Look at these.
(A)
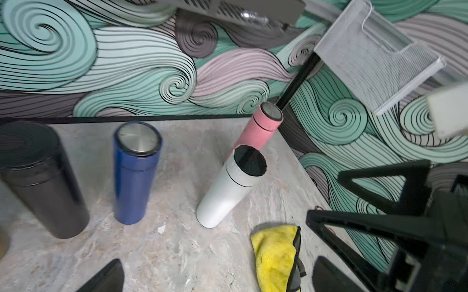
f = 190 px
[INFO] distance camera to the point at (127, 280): 12 in
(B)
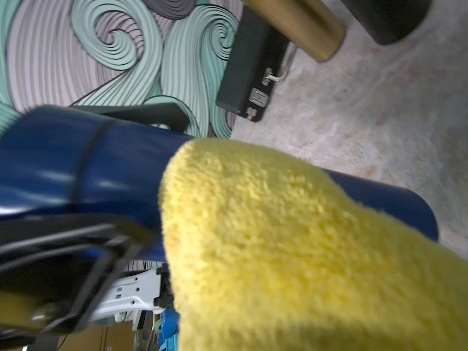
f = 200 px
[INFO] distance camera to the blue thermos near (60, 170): 3 in
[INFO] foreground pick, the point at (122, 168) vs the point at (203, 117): the point at (122, 168)
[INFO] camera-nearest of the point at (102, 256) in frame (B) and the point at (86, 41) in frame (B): the point at (102, 256) in frame (B)
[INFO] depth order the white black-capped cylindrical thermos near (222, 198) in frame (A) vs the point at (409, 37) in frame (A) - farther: the point at (409, 37) in frame (A)
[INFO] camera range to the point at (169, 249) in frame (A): 15 in
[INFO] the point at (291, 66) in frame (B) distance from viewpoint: 16 in
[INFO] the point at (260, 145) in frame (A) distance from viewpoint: 19 in
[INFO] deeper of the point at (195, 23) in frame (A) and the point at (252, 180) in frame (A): the point at (195, 23) in frame (A)
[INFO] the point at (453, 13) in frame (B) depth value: 7 in
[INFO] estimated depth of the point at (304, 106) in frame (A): 31 in
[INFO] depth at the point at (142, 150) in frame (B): 3 in
